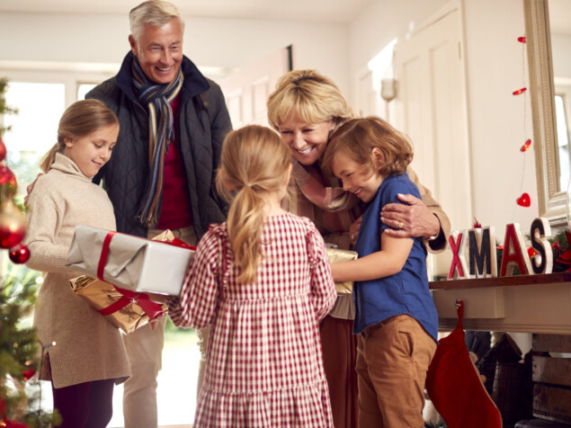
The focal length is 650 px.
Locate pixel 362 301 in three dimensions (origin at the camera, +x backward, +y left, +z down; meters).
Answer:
(-1.51, -0.18, 0.20)

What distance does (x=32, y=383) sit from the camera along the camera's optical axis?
4.00 feet

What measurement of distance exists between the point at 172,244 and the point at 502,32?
2.43 meters

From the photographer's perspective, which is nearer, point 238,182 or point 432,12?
point 238,182

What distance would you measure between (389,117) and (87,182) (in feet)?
10.2

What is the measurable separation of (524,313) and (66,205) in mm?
1258

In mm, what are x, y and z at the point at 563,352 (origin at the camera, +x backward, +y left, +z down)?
(-2253, -971, 485)

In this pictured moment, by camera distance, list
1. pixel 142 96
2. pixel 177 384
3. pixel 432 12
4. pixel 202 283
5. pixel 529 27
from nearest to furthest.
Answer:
1. pixel 202 283
2. pixel 142 96
3. pixel 529 27
4. pixel 432 12
5. pixel 177 384

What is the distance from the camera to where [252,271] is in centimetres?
124

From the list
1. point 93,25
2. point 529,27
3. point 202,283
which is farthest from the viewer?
point 93,25

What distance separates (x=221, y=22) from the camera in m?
5.15

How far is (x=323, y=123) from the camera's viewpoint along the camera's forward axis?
1.71 meters

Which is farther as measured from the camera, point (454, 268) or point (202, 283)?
point (454, 268)

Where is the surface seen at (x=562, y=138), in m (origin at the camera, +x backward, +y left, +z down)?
(-2.64, -1.14, -0.31)

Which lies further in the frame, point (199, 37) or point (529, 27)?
point (199, 37)

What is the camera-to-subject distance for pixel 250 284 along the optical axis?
1264mm

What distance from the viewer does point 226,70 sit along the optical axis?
5.15 m

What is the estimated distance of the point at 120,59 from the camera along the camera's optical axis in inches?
195

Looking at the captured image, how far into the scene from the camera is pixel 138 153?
1.96 m

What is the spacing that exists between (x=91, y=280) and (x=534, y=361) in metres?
1.59

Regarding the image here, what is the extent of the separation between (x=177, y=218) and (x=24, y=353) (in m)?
0.91

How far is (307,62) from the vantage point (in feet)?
17.3

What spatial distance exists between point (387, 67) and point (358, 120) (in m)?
3.11
